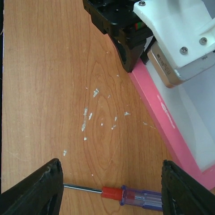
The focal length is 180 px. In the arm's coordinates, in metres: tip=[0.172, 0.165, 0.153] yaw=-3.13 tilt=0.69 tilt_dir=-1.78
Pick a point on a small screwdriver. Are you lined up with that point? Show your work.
Small screwdriver: pixel (147, 198)
Spot straight below the gripper: (95, 151)
Gap right in the image ≈ 0.064 m
Gap up in the image ≈ -0.058 m
Image right, in the arm's axes = (cos(yaw), sin(yaw)) = (cos(-3.13), sin(-3.13)) = (-1.000, -0.012)
Image up, in the arm's axes = (-sin(yaw), cos(yaw)) = (0.012, -1.000)
Move = gap right × image right + gap up × image up = 0.064 × (-1.000, -0.012) + (-0.058) × (0.012, -1.000) = (-0.065, 0.057) m
Target = tip + move = (0.172, 0.165) + (-0.065, 0.057) = (0.107, 0.222) m
Distance to move = √((-0.065)² + 0.057²) = 0.086 m
Lined up (within 0.02 m)? 0.086 ≥ 0.02, so no
